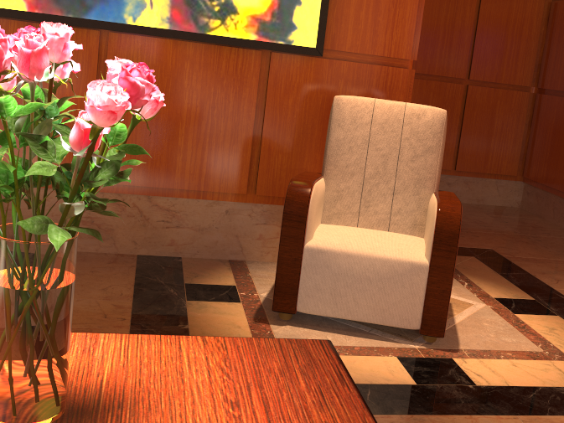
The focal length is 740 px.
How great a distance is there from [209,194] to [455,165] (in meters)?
3.19

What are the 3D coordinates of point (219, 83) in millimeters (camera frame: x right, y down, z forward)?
(-314, -652, 3773)

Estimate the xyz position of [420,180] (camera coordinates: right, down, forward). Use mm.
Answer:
(639, -143, 3398)

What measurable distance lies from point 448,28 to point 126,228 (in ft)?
11.6

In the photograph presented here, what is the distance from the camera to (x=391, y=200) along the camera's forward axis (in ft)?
11.2

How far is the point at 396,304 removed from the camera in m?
3.08

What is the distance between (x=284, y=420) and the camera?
1.24 meters

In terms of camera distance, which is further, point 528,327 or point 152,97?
point 528,327

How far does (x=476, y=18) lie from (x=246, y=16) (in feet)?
10.4

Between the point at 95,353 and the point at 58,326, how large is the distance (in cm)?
31

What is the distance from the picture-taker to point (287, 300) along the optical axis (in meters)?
3.16

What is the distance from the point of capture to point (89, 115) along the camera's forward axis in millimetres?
949

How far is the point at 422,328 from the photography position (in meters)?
3.09

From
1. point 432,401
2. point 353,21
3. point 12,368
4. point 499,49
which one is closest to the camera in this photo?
point 12,368

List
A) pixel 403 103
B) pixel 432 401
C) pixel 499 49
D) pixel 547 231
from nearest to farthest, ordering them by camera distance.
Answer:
1. pixel 432 401
2. pixel 403 103
3. pixel 547 231
4. pixel 499 49

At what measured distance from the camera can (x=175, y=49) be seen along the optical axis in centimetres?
370

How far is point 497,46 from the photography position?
20.4 feet

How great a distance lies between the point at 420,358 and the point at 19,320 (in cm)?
212

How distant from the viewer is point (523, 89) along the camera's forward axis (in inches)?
251

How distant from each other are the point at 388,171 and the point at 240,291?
893 millimetres

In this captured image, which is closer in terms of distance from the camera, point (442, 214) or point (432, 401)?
point (432, 401)

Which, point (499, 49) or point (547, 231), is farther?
point (499, 49)

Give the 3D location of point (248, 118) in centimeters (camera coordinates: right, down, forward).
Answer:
(-17, -48, 384)
